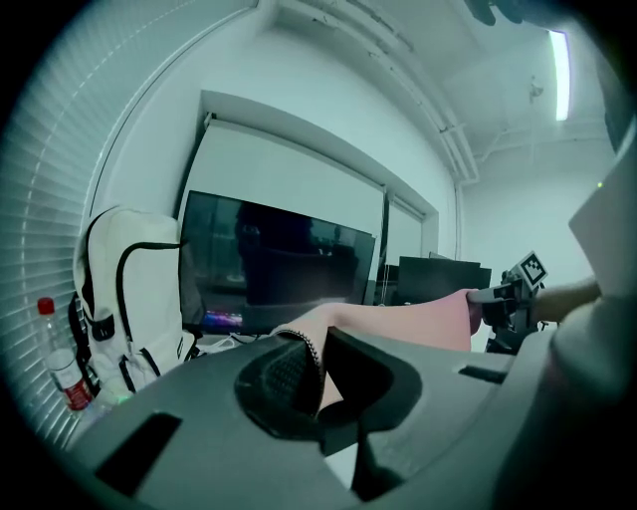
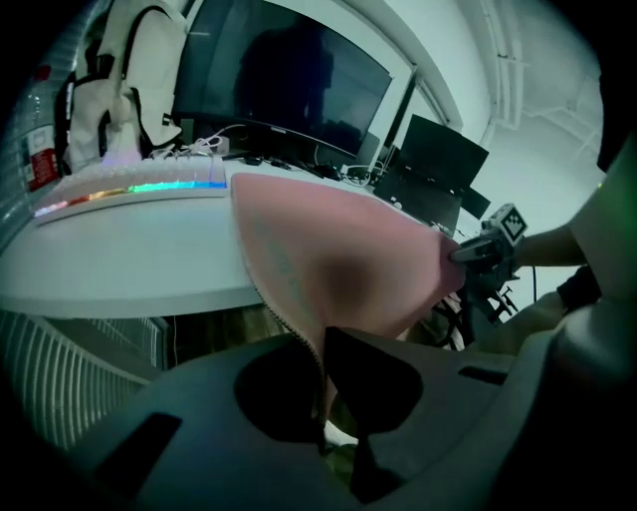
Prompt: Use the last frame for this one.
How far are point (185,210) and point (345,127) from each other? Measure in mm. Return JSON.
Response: {"value_mm": 543}

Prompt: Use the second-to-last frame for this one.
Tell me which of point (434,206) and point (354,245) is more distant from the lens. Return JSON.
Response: {"value": "point (434,206)"}

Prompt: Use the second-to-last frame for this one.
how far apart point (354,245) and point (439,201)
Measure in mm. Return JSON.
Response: {"value_mm": 1774}

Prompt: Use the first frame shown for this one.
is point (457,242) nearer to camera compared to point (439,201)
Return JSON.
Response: {"value": false}

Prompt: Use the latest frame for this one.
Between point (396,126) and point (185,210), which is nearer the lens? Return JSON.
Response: {"value": "point (185,210)"}

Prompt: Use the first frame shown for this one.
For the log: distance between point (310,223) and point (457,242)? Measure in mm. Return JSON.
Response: {"value_mm": 2802}

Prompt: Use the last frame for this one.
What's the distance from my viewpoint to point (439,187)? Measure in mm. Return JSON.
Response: {"value_mm": 548}

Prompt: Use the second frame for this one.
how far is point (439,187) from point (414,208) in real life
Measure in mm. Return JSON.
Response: {"value_mm": 224}

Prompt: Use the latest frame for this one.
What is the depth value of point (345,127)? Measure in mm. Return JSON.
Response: {"value_mm": 420}

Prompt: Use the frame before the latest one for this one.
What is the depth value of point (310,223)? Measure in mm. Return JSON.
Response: {"value_mm": 443}

